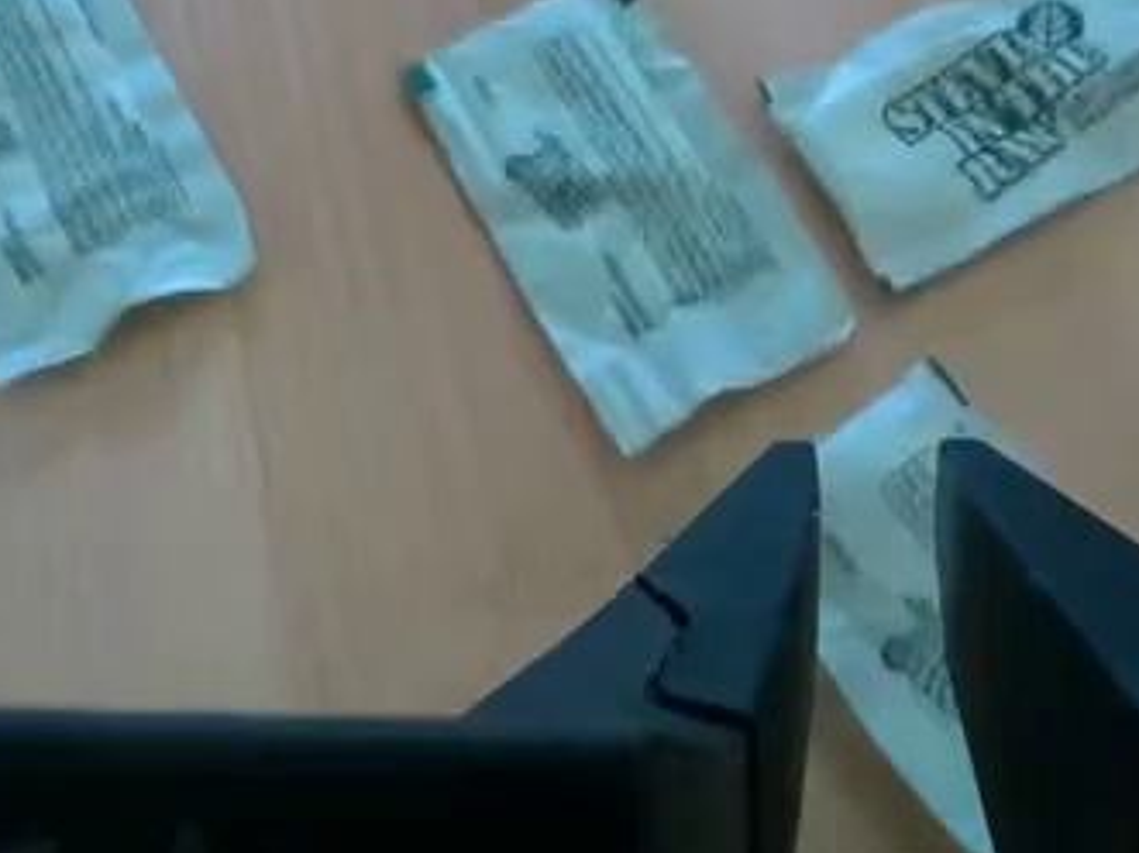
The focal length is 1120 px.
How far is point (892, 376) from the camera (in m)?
0.131
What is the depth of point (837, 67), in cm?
14.7
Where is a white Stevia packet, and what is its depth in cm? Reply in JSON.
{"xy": [1058, 77], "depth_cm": 14.6}
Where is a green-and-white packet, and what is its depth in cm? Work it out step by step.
Pixel: (882, 655)
Opposite edges: (900, 772), (927, 364)
Apparent span = √((927 − 900)² + (772 − 364)²) = 409 px
Physical span ≈ 4.4 cm
Depth = focal length × physical span ÷ apparent span = 1120 × 4.4 ÷ 409 = 12.0 cm
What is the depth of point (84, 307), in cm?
12.8
